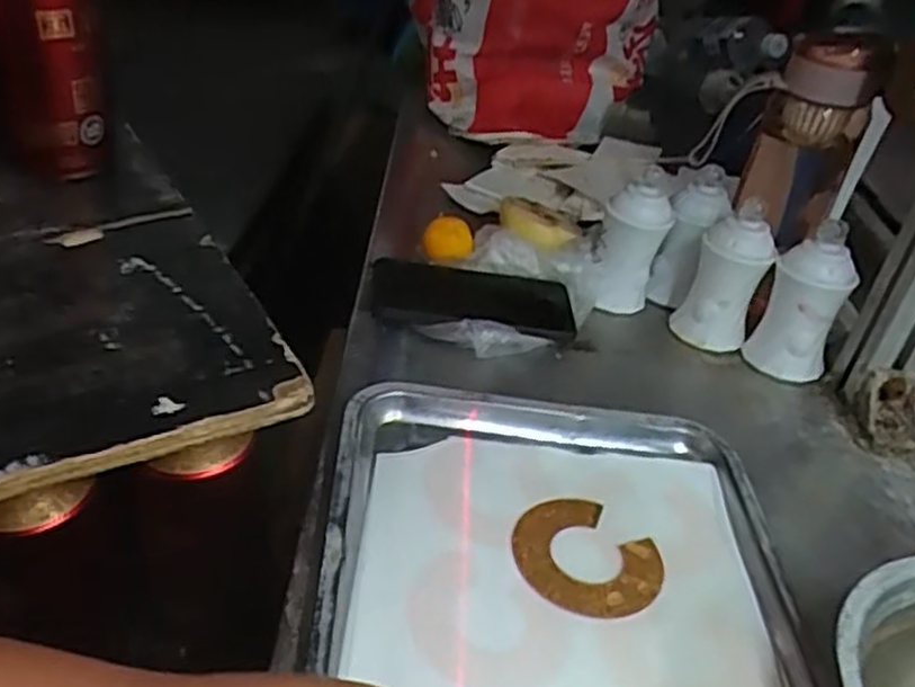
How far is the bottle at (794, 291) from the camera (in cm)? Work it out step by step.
Edge pixels: (839, 220), (774, 379)
Actual size ~ 13.1 cm
Apparent size = sqrt((839 - 774)**2 + (379 - 220)**2) = 172 px
Focal length ~ 830 px
Distance = focal length * actual size / apparent size = 830 * 13.1 / 172 = 63.2 cm
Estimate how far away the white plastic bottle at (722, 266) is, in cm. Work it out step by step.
Edge pixels: (758, 199), (694, 347)
Actual size ~ 13.0 cm
Apparent size = sqrt((758 - 694)**2 + (347 - 199)**2) = 161 px
Distance = focal length * actual size / apparent size = 830 * 13.0 / 161 = 67.0 cm
